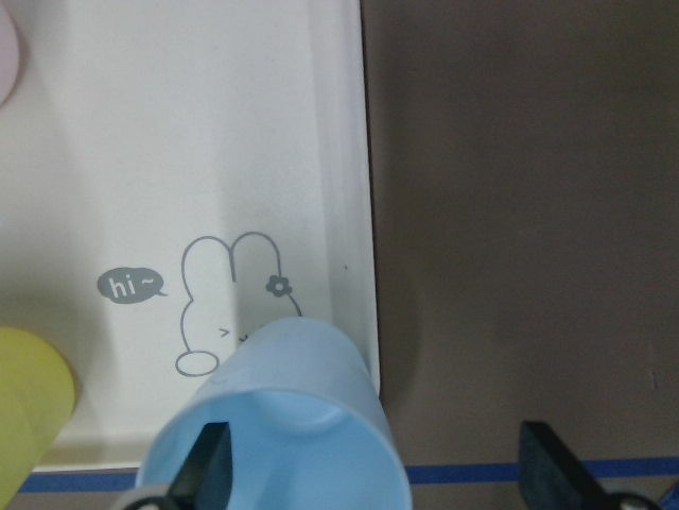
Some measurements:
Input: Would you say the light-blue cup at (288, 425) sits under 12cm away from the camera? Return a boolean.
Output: False
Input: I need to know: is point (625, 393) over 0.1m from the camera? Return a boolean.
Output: True
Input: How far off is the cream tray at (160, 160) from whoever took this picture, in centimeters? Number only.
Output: 19.8
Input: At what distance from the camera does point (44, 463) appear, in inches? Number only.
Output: 8.8
